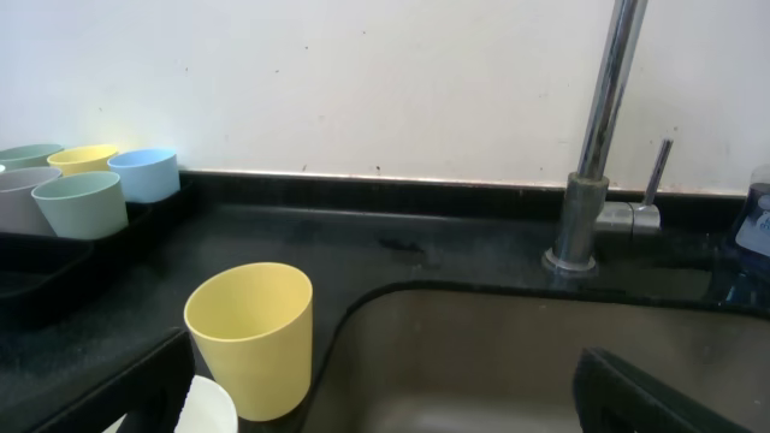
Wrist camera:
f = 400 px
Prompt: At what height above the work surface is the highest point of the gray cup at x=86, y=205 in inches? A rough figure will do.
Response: About 4 inches.

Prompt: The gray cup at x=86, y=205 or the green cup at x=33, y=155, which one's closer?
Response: The gray cup.

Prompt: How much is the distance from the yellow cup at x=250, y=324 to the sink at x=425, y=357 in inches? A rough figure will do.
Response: About 6 inches.

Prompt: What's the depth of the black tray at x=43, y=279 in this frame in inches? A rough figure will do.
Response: About 13 inches.

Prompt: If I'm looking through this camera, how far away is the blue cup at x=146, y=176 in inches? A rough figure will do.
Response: About 19 inches.

